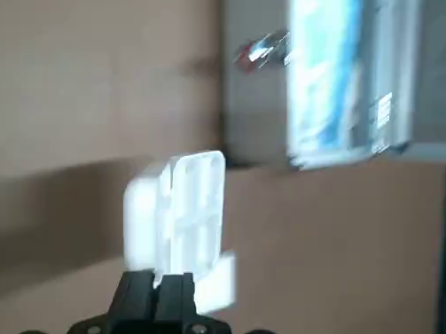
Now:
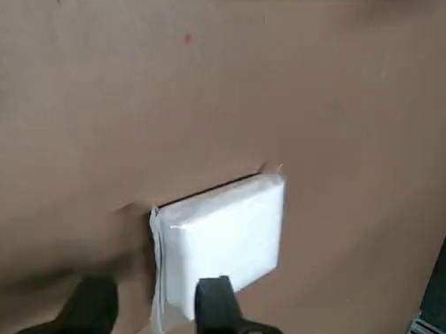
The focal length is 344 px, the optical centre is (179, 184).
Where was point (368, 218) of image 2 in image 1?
[335, 280]
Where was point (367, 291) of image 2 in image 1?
out of view
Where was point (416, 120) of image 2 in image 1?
[363, 213]
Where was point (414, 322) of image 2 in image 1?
out of view
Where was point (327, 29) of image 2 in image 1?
[271, 168]
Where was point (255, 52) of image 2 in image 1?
[229, 182]
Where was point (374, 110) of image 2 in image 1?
[319, 207]
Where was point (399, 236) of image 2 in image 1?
[378, 302]
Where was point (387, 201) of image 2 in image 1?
[352, 269]
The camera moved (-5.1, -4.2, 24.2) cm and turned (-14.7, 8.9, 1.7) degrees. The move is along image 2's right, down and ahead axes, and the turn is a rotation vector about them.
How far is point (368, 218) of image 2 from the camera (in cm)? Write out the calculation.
Match in image 1: (335, 280)
Lens distortion: small
Corrected for the turn = (335, 280) rotated by (14.7, -8.9, -1.7) degrees = (271, 183)
Parallax in x = 271 − 368 = -97 px
Pixels from centre = 271 − 179 = 92 px
Depth = (focal length × move right − pixels from centre × move ahead) / parallax = (344 × (-5.1) − 92 × 24.2) / (-97) = (-1754.4 − 2226.4) / (-97) = -3980.8 / (-97) = 41.0 cm
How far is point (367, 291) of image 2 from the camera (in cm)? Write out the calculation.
Match in image 1: out of view, so can't triangulate
Depth ≈ 51.6 cm
